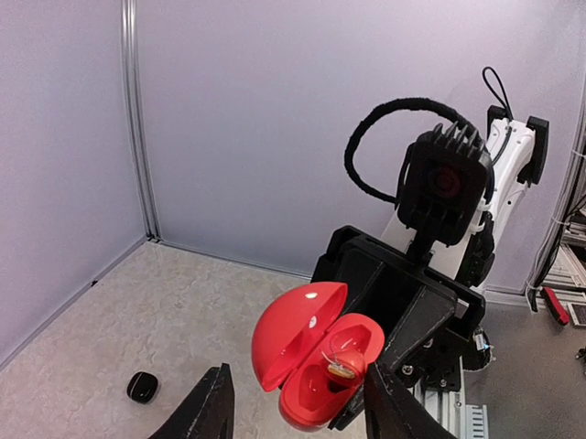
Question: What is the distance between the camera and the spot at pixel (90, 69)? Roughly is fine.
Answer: 22 in.

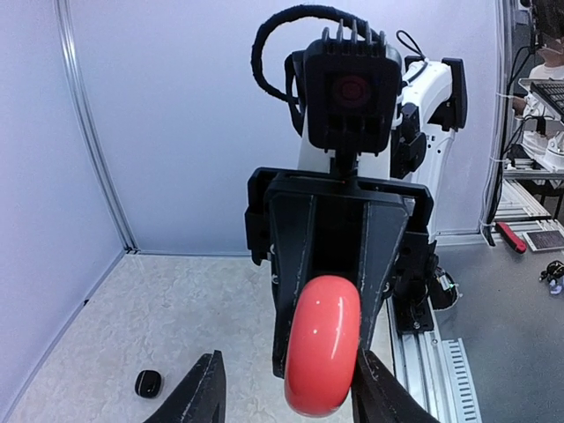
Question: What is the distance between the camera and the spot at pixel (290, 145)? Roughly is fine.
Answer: 27 in.

